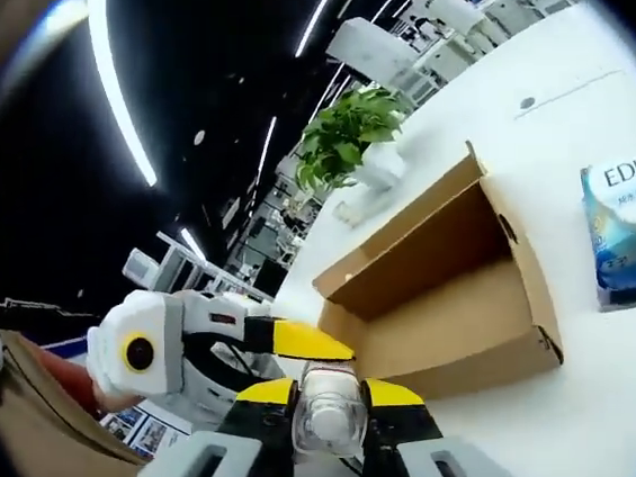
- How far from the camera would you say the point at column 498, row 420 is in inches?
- Approx. 4.1 in.
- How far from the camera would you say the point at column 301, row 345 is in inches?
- Approx. 4.8 in.
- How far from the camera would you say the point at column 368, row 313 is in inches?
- Approx. 14.5 in.
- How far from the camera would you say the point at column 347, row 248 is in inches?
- Approx. 28.7 in.
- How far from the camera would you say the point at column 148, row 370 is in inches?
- Approx. 4.4 in.
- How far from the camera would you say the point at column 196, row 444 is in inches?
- Approx. 1.7 in.
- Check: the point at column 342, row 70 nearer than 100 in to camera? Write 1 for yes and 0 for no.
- 0
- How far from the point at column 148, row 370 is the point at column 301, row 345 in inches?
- Approx. 4.3 in.
